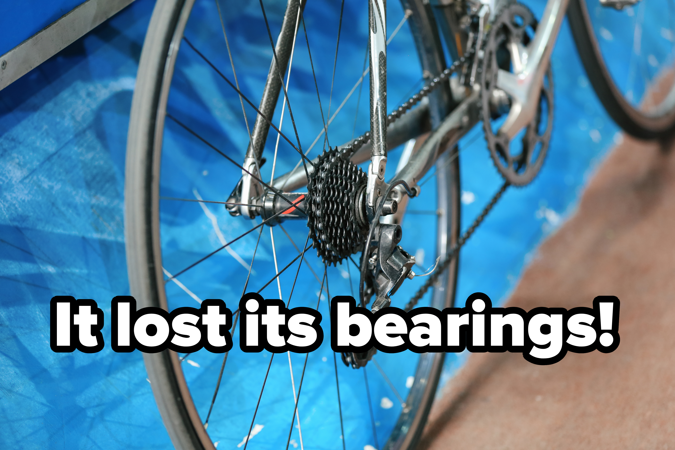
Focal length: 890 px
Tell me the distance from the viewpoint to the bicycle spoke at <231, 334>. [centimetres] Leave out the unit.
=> 93.9
